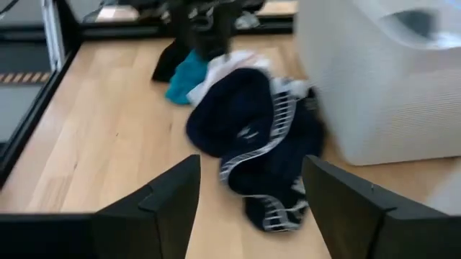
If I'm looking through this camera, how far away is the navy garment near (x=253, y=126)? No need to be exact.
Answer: 36cm.
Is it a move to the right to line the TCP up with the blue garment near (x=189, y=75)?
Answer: No.
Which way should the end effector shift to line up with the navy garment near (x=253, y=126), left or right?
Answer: Right.
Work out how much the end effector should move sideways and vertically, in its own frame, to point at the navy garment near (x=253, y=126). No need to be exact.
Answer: 3cm to the right; 7cm down.
